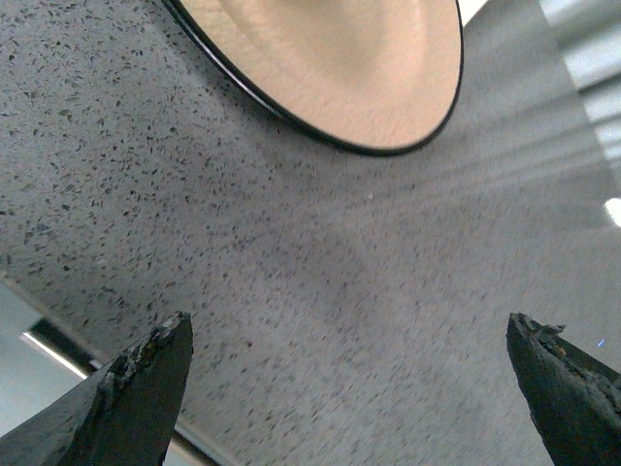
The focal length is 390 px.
1. Before grasping the beige plate at column 365, row 73, does the gripper need to go left?
1. No 2. Yes
1. No
2. If the end effector travels 30 cm straight along where it's pointed, does it stop short of the beige plate at column 365, row 73?
1. No 2. Yes
1. No
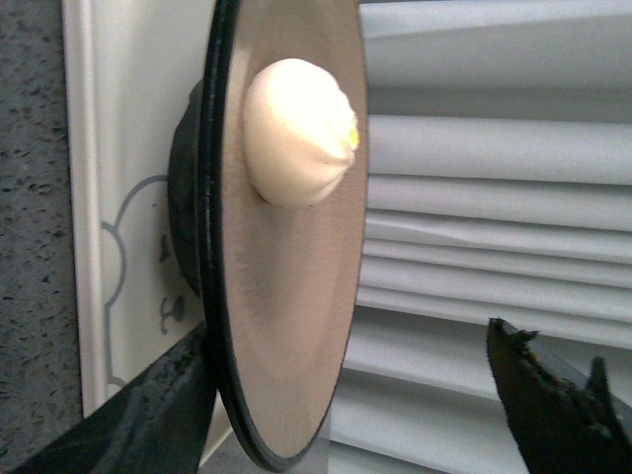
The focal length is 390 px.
3. Before grasping the cream-white bun at column 301, row 138, does the gripper need to go left?
1. No 2. Yes
2. Yes
4. If the end effector travels 2.9 cm straight along where it's pointed, does it stop short of the cream-white bun at column 301, row 138?
1. No 2. Yes
2. Yes
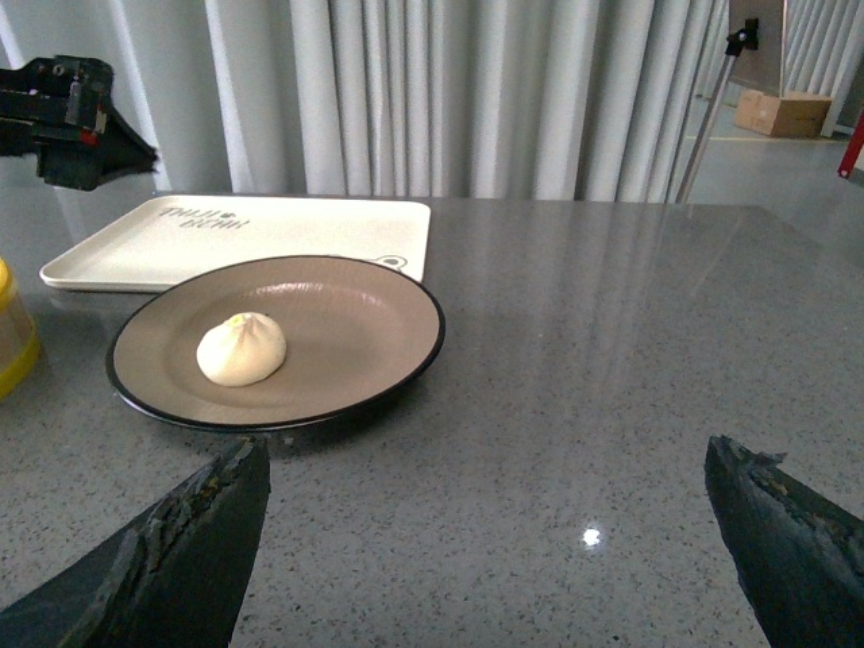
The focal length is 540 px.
5. Before grasping the round yellow-rimmed wooden steamer basket at column 19, row 340, does the gripper need to go left?
1. No 2. Yes
2. Yes
6. If the end effector travels 50 cm straight along where it's pointed, does it stop short of the round yellow-rimmed wooden steamer basket at column 19, row 340?
1. Yes 2. No
2. No
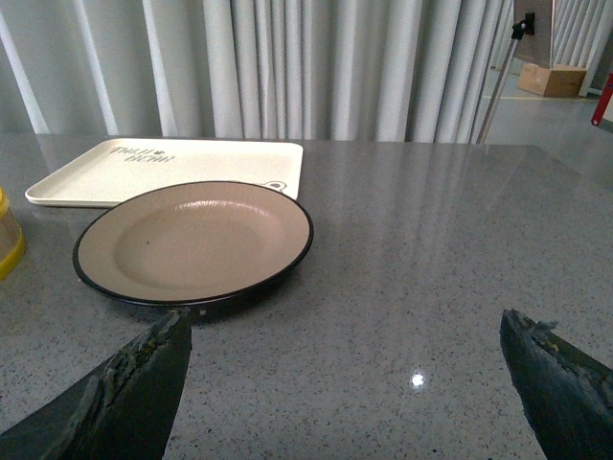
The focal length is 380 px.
7. Before grasping the beige plate at column 194, row 243, does the gripper need to go left?
1. Yes 2. No
1. Yes
8. If the end effector travels 10 cm straight along where it's pointed, does it stop short of the beige plate at column 194, row 243?
1. No 2. Yes
2. Yes
